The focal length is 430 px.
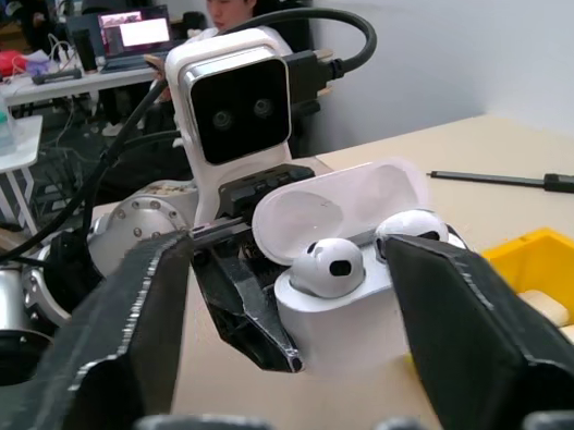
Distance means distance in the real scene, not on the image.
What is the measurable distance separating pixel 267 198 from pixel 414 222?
42mm

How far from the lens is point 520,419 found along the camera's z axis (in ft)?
0.212

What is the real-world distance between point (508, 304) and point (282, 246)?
6.6cm

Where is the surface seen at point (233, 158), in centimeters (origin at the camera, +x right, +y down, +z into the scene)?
(-2.3, -2.4, 18.5)

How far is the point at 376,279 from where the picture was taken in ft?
0.380

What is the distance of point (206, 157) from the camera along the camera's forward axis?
0.180 metres

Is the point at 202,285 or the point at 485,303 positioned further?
the point at 202,285

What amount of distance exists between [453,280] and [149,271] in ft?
0.172

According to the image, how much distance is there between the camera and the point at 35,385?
0.190ft

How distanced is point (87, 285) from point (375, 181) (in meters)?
0.214

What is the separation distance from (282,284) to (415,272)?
0.137 feet

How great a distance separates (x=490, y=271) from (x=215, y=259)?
10.3 cm

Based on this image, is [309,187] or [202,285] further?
[202,285]

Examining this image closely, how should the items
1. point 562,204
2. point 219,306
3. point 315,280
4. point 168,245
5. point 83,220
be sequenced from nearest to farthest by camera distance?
point 168,245 → point 315,280 → point 219,306 → point 83,220 → point 562,204

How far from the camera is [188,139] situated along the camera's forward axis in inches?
7.18

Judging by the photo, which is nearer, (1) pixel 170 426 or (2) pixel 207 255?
(1) pixel 170 426

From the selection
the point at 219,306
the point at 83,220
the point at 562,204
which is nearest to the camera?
the point at 219,306

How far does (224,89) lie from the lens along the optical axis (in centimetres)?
16.9

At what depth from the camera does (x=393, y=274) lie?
0.106 meters

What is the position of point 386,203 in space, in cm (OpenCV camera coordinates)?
(2.9, -0.4, 13.0)

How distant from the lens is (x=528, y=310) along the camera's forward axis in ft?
0.222

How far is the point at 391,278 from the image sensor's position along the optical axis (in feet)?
0.356

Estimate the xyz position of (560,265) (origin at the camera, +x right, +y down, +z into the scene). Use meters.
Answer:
(0.236, 0.044, 0.383)
